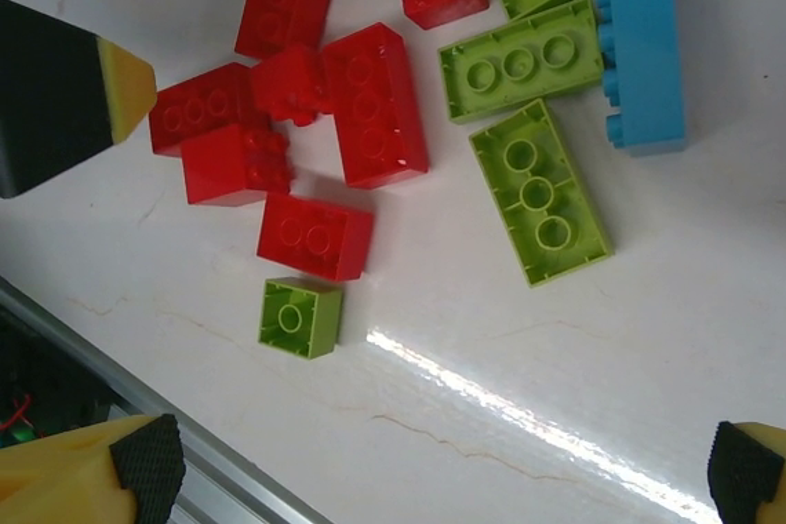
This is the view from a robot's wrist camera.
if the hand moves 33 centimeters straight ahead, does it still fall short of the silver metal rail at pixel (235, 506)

Nope

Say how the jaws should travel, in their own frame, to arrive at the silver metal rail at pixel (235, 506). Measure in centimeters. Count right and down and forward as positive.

(-11.6, 18.9, 13.3)

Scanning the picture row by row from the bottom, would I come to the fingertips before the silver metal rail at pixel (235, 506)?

Nope

